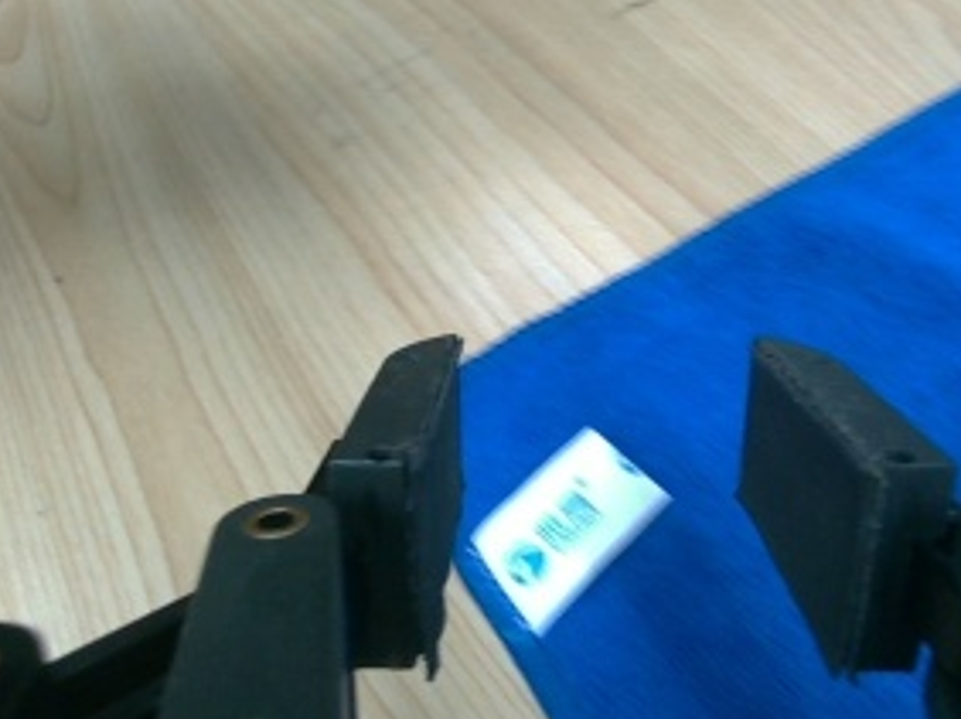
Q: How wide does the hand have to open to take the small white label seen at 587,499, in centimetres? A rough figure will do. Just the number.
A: 2
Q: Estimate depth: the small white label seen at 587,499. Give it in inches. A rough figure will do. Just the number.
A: 6
